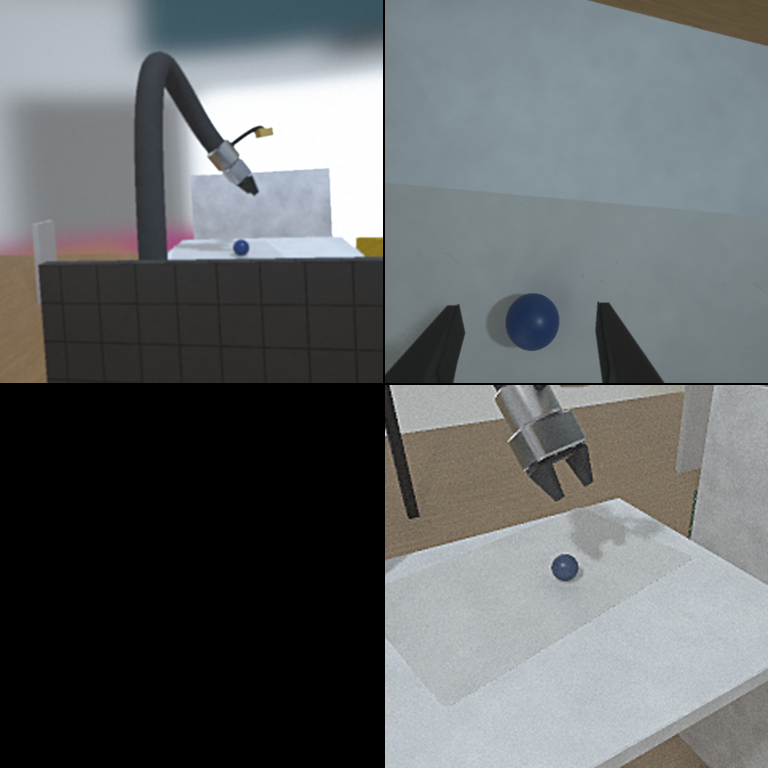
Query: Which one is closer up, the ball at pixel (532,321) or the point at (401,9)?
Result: The ball at pixel (532,321), it seems.
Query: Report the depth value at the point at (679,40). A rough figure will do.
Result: Somewhere near 320mm.
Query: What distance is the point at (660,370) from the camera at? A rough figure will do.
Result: About 281mm.
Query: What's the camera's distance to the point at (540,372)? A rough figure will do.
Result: Maybe 279mm.
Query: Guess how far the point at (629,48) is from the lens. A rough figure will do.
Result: About 318mm.
